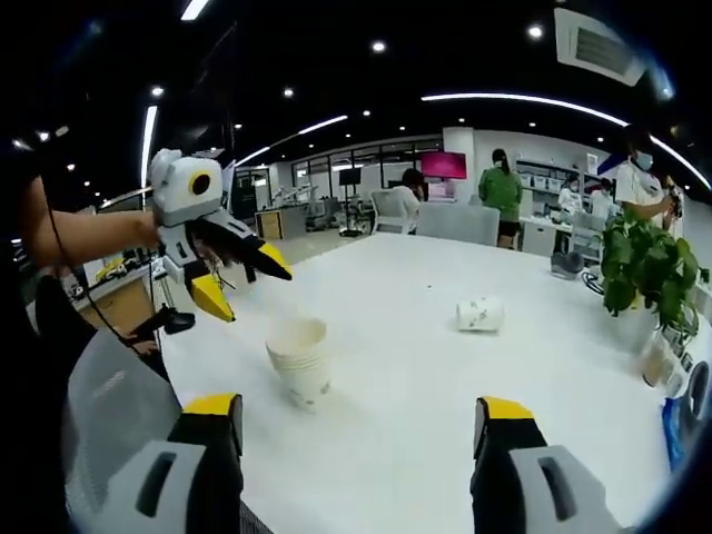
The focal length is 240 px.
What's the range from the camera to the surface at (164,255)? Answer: 17.1 cm
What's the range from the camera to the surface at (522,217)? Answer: 224.0 cm
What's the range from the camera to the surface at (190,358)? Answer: 37.0 cm
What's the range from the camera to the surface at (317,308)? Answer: 53.8 cm
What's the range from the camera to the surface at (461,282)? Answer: 62.3 cm
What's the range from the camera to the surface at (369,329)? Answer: 44.4 cm
